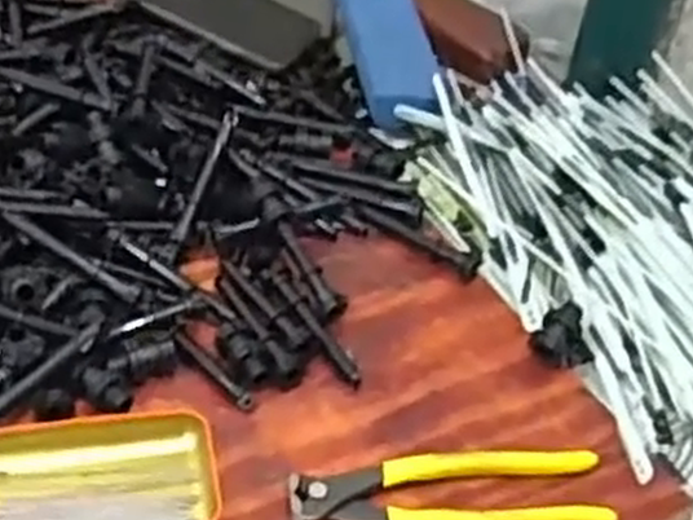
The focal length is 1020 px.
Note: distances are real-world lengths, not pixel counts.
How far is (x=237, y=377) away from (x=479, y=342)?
0.15 meters

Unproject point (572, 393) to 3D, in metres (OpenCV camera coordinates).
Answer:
(0.133, 0.079, 0.611)

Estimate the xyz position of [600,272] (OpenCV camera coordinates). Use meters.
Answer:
(0.159, 0.008, 0.651)

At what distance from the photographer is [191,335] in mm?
598

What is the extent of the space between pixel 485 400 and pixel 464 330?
60mm

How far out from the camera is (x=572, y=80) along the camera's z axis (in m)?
0.83

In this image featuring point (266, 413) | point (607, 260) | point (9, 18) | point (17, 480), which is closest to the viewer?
point (17, 480)

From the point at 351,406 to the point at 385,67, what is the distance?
306 mm

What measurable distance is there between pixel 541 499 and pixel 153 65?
15.79 inches

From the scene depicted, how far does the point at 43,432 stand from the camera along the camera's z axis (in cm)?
53.4

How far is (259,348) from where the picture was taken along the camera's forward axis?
1.923 ft

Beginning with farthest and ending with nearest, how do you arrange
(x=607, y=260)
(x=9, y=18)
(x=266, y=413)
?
(x=9, y=18), (x=607, y=260), (x=266, y=413)

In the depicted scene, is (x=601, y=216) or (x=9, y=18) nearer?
(x=601, y=216)

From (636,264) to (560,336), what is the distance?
75mm

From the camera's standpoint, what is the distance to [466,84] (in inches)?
31.29

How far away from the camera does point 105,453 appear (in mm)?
537

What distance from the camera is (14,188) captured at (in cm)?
62.7

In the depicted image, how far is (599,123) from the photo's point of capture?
0.74 m

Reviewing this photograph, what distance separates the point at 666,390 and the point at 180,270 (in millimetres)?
302

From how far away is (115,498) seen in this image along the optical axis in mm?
524

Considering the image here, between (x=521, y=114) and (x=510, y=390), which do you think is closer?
(x=510, y=390)

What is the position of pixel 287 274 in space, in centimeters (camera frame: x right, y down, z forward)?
(-3.7, 0.9, 63.6)

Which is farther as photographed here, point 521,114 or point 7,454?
point 521,114
